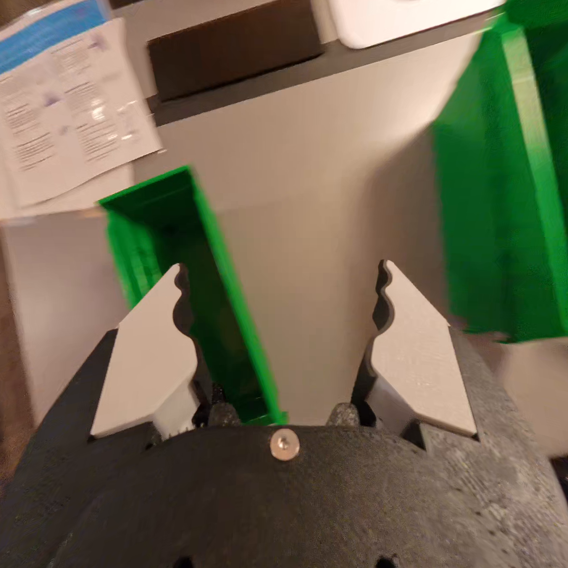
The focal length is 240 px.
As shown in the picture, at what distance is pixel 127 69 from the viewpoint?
35.4 cm

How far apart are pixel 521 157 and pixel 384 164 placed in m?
0.16

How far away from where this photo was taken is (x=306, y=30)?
33.8 cm

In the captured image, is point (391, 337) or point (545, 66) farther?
point (545, 66)

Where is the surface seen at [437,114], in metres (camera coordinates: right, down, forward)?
(0.197, -0.218, 0.307)

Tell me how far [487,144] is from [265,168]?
24.7 centimetres

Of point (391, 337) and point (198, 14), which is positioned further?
point (198, 14)

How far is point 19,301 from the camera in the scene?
13.90 inches

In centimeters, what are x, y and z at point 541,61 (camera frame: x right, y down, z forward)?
(27.2, -23.5, 25.1)

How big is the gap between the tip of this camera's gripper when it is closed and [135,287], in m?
0.18

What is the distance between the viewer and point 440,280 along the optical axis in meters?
0.32

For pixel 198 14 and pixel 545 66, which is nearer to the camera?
pixel 545 66

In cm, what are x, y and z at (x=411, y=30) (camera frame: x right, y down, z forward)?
(17.4, -34.6, 32.4)

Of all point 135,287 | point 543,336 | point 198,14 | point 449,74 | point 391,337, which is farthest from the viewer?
point 198,14

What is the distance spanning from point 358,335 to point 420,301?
0.781ft

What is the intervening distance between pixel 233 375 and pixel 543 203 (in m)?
0.36

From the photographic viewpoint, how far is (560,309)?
17.0 cm

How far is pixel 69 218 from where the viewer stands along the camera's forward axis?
353 millimetres

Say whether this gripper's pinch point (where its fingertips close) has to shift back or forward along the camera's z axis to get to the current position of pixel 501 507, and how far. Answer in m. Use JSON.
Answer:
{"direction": "back", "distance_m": 0.107}

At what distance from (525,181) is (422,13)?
1.043ft

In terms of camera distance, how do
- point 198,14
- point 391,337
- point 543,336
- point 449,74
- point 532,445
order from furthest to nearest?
point 198,14 > point 449,74 > point 543,336 > point 391,337 > point 532,445

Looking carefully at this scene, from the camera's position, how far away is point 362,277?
32.4 cm

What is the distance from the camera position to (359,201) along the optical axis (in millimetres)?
327

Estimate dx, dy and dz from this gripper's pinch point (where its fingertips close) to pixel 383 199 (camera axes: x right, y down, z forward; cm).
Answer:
(13.6, -9.8, 17.2)

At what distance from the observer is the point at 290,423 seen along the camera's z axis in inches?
12.77

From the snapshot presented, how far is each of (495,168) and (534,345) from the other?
0.24 meters

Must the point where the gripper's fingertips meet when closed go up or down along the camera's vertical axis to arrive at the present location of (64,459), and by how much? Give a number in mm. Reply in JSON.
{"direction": "down", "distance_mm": 54}
